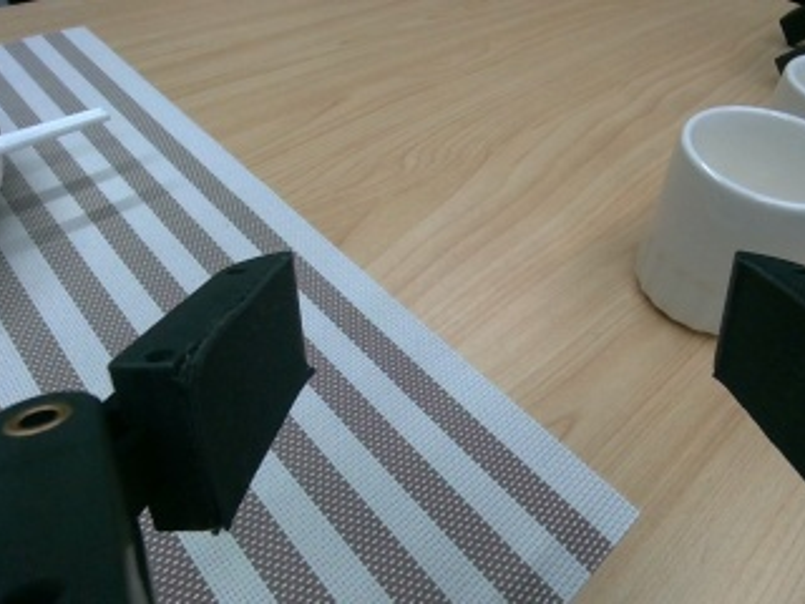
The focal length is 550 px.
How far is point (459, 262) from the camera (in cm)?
23.9
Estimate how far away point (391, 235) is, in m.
0.249
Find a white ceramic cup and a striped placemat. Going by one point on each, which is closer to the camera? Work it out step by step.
White ceramic cup: pixel (768, 179), depth ≈ 21.5 cm
Striped placemat: pixel (423, 502), depth ≈ 16.9 cm
Comparison: 16.9 < 21.5
Closer to the camera: striped placemat
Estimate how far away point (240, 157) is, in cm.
28.2
